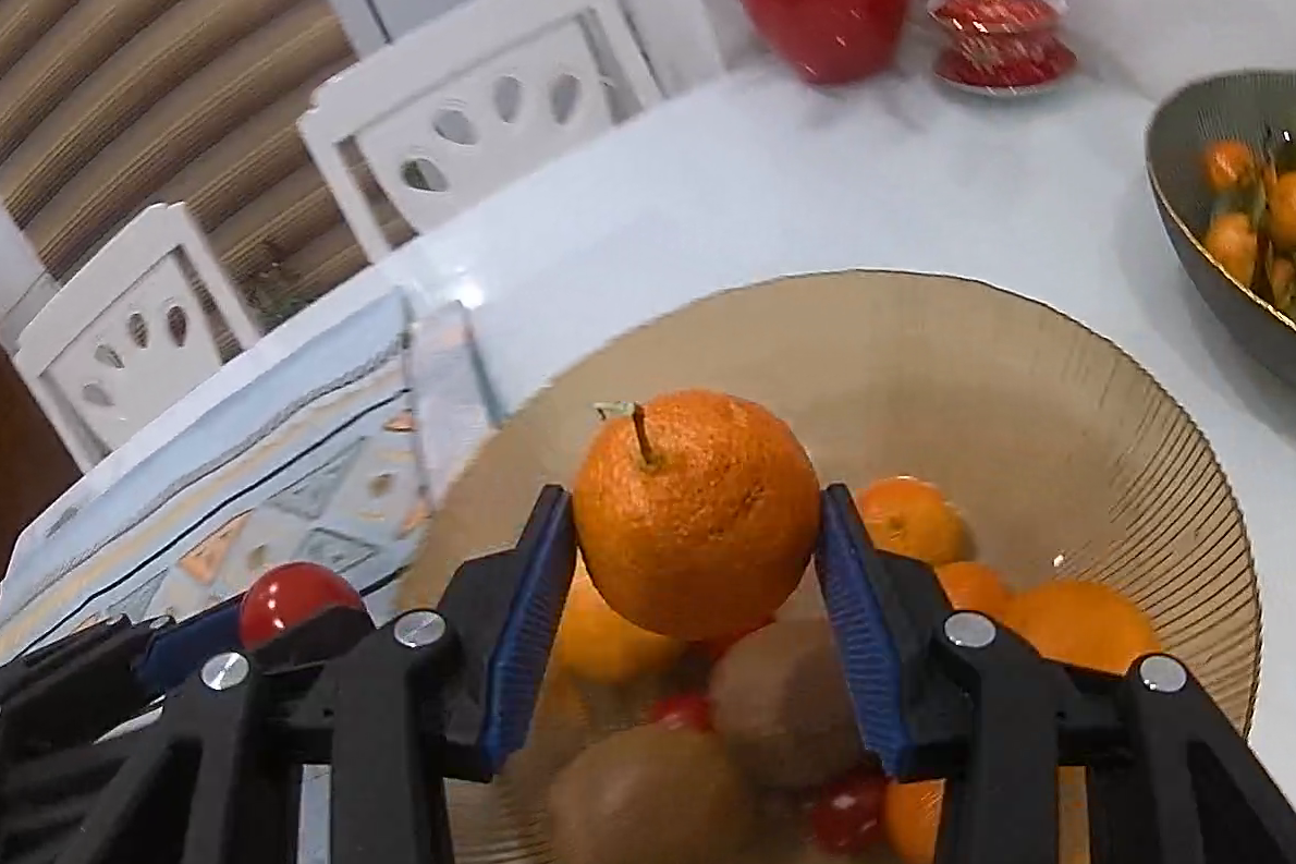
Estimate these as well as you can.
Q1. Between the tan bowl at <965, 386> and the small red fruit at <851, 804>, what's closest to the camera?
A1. The small red fruit.

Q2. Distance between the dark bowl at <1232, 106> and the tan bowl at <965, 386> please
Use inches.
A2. Approx. 10.2 in.

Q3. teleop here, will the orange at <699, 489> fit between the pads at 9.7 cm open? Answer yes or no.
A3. Yes.

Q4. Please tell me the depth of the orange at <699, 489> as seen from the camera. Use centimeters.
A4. Approx. 10.5 cm.

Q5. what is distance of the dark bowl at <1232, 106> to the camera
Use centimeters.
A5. Approx. 27.7 cm.

